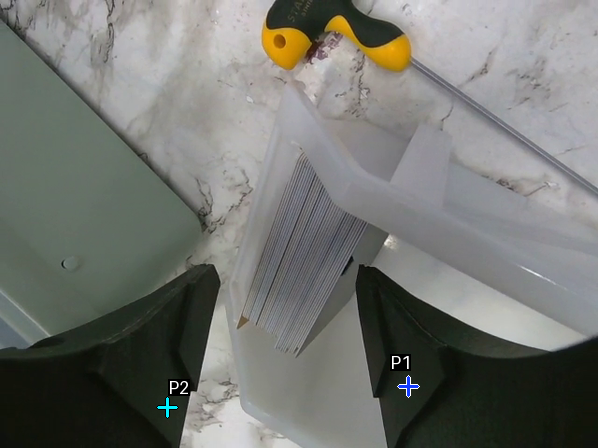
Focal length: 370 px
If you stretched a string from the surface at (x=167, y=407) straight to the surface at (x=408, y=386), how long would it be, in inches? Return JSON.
{"value_in": 2.6}

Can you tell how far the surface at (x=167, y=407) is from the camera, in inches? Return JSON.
{"value_in": 4.0}

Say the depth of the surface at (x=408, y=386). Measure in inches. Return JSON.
{"value_in": 3.4}

